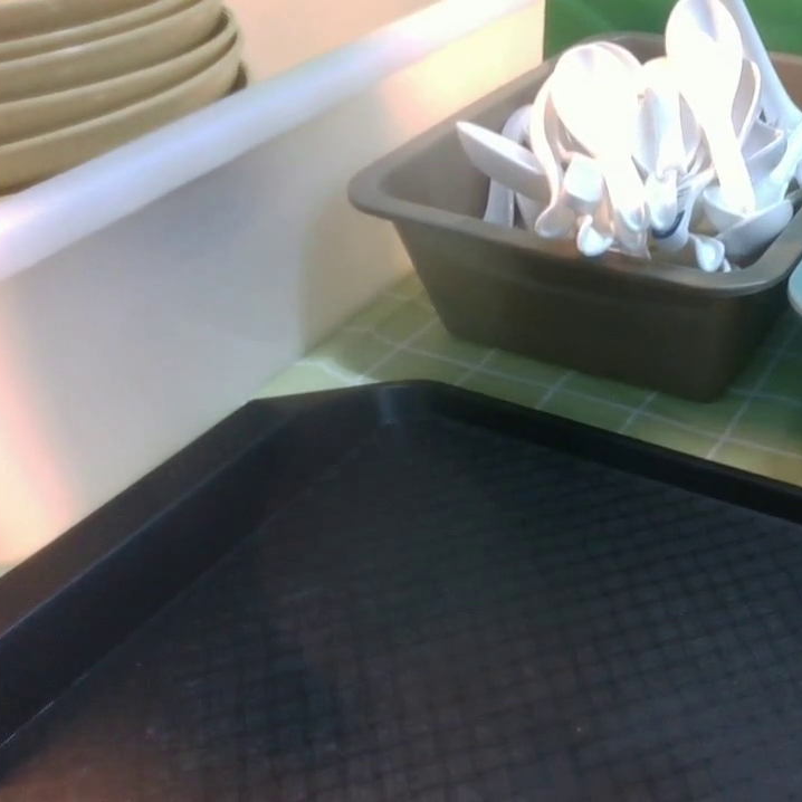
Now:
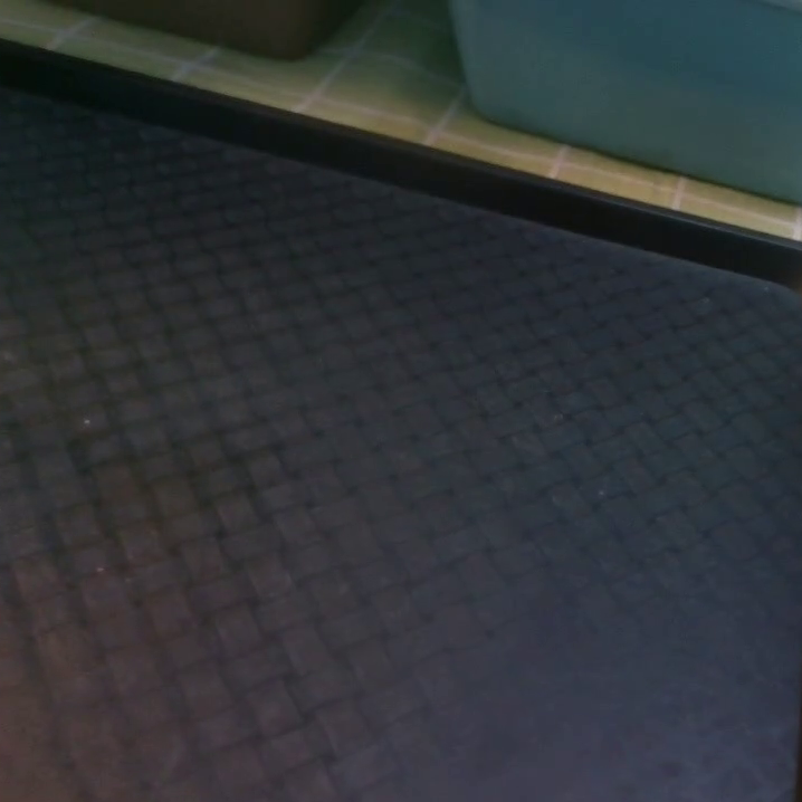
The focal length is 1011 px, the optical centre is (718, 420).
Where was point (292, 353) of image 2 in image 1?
[715, 676]
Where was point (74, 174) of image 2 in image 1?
[564, 513]
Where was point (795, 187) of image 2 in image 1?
out of view
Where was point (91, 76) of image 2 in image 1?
[576, 433]
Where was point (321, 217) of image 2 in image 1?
[734, 550]
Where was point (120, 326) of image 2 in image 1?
[598, 647]
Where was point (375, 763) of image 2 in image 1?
out of view
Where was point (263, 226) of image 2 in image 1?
[692, 559]
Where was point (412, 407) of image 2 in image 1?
out of view
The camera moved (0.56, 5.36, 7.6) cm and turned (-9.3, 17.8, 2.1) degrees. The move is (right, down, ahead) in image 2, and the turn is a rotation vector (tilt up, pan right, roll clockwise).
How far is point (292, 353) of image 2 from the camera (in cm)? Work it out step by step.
In image 1: (715, 676)
Lens distortion: small
With the camera's turn undone = (715, 676) rotated by (9.3, -17.8, -2.1) degrees = (401, 520)
Parallax in y = 520 - 353 = 167 px
Pixels from centre = 520 - 420 = 100 px
Depth = (focal length * move down - pixels from centre * move ahead) / parallax = (1011 * 5.36 - 100 * 7.6) / 167 = (5418.96 - 760) / 167 = 4658.96 / 167 = 27.9 cm
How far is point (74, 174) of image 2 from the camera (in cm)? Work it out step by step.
In image 1: (564, 513)
Lens distortion: small
With the camera's turn undone = (564, 513) rotated by (9.3, -17.8, -2.1) degrees = (216, 361)
Parallax in y = 361 - 174 = 187 px
Pixels from centre = 361 - 420 = -59 px
Depth = (focal length * move down - pixels from centre * move ahead) / parallax = (1011 * 5.36 - (-59) * 7.6) / 187 = (5418.96 - (-448.4)) / 187 = 5867.36 / 187 = 31.4 cm
